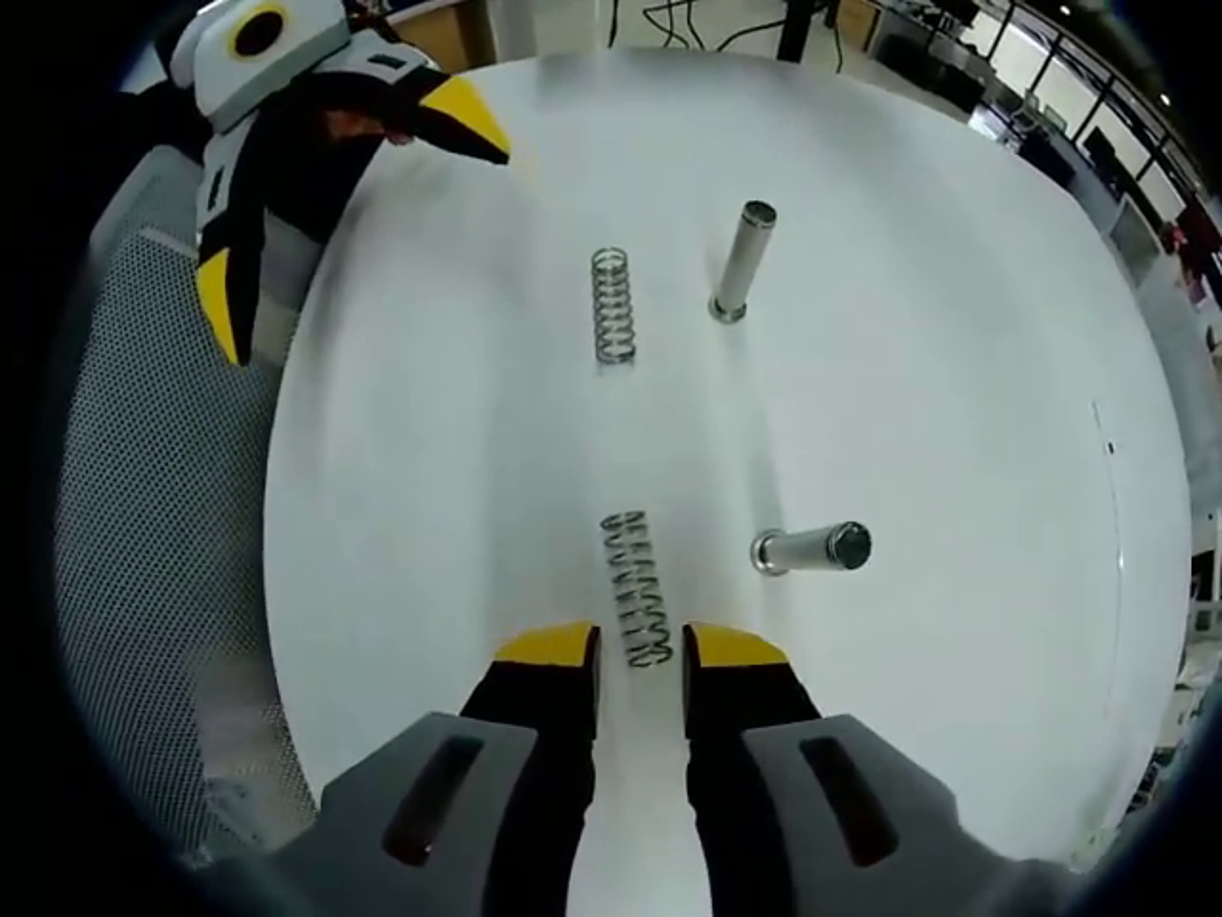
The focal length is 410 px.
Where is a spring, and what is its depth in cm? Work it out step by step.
Pixel: (634, 579)
Endpoints: (611, 594), (660, 584)
Apparent size = √((660 - 611)² + (594 - 584)²) = 50 px
True size ≈ 1.7 cm
Depth = focal length × true size / apparent size = 410 × 1.7 / 50 = 13.9 cm
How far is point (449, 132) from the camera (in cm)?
12.9
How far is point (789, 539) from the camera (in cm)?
11.2
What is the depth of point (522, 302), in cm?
16.4
